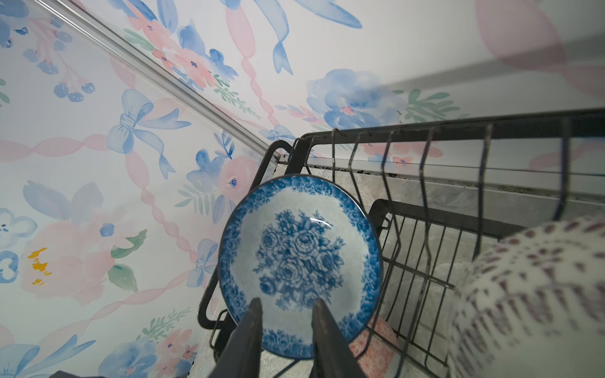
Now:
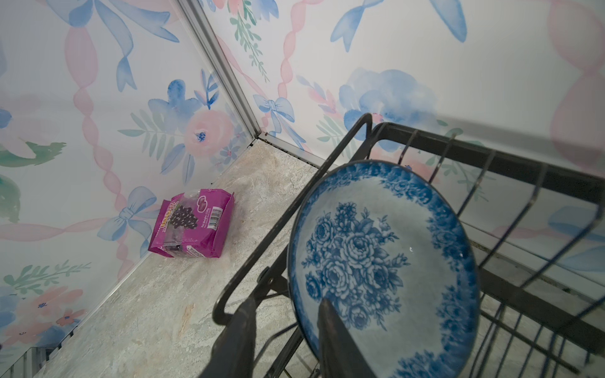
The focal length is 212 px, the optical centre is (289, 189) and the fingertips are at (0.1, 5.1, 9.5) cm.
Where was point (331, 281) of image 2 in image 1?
[285, 276]
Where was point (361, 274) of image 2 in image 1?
[311, 263]
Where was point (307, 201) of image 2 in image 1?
[227, 228]
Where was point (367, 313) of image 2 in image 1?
[318, 294]
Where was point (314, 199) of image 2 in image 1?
[235, 224]
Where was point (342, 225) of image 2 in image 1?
[286, 229]
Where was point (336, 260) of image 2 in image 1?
[288, 258]
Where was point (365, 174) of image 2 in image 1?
[275, 189]
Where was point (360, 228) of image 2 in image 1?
[301, 227]
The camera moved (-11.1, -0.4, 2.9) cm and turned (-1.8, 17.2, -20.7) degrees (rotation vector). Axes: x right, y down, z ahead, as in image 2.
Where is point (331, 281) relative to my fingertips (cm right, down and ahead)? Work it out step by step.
Same point in image 1: (285, 276)
Lens distortion: small
Corrected for the turn = (285, 276) rotated by (1.8, -17.2, 20.7) degrees = (189, 255)
Shift in x = 189 - 331 = -142 px
Pixels from centre = 189 - 289 = -100 px
Depth = (focal length * move right - pixels from centre * move ahead) / shift = (212 * (-11.1) - (-100) * 2.9) / (-142) = (-2353.2 - (-290)) / (-142) = -2063.2 / (-142) = 14.5 cm
Right of the camera ~ 2.9 cm
Down from the camera ~ 5.9 cm
From the fingertips = (right, down, depth) - fingertips = (2.9, 5.9, 14.5) - (0.1, 5.1, 9.5) = (2.8, 0.8, 5.0) cm
Would the fingertips close on that exact spot? no
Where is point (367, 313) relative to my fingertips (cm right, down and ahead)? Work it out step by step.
Same point in image 1: (318, 294)
Lens distortion: small
Corrected for the turn = (318, 294) rotated by (1.8, -17.2, 20.7) degrees = (217, 281)
Shift in x = 217 - 367 = -150 px
Pixels from centre = 217 - 289 = -72 px
Depth = (focal length * move right - pixels from centre * move ahead) / shift = (212 * (-11.1) - (-72) * 2.9) / (-150) = (-2353.2 - (-208.8)) / (-150) = -2144.4 / (-150) = 14.3 cm
Right of the camera ~ 5.3 cm
Down from the camera ~ 7.8 cm
From the fingertips = (right, down, depth) - fingertips = (5.3, 7.8, 14.3) - (0.1, 5.1, 9.5) = (5.2, 2.7, 4.8) cm
Would the fingertips close on that exact spot? no
